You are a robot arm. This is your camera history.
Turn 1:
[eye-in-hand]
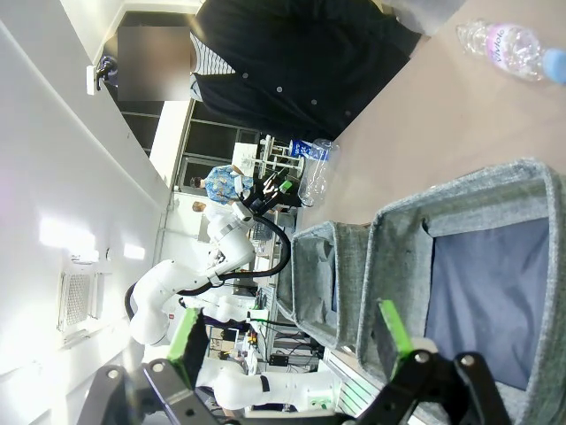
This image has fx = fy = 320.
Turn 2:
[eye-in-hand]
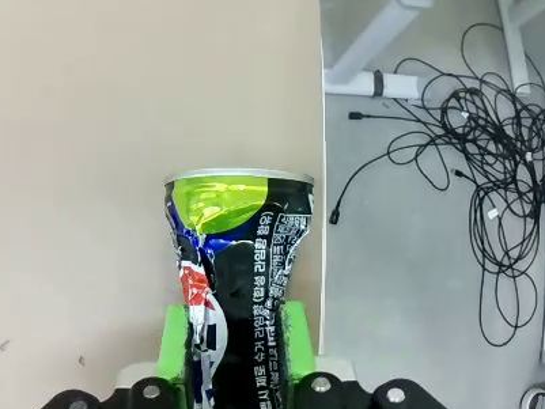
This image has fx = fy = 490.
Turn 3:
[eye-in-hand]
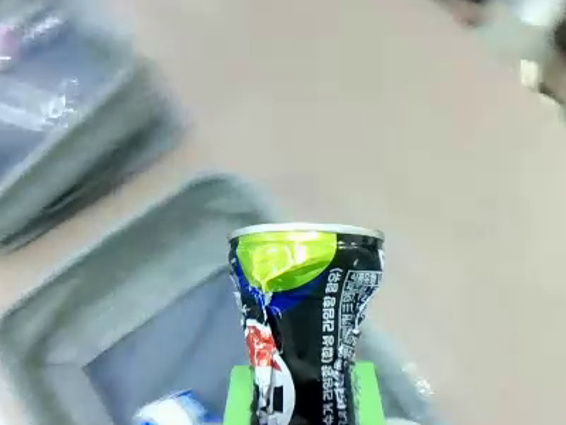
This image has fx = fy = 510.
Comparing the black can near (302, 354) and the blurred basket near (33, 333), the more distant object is the blurred basket.
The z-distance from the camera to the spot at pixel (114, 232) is 333 mm.
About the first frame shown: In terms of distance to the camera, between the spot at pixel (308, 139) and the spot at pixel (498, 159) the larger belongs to the spot at pixel (308, 139).
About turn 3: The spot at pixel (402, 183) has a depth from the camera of 435 mm.
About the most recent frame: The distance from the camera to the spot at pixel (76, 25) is 518 mm.
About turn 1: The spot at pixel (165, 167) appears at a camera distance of 5411 mm.
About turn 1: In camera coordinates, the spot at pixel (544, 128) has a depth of 232 mm.
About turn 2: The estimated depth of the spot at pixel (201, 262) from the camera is 135 mm.
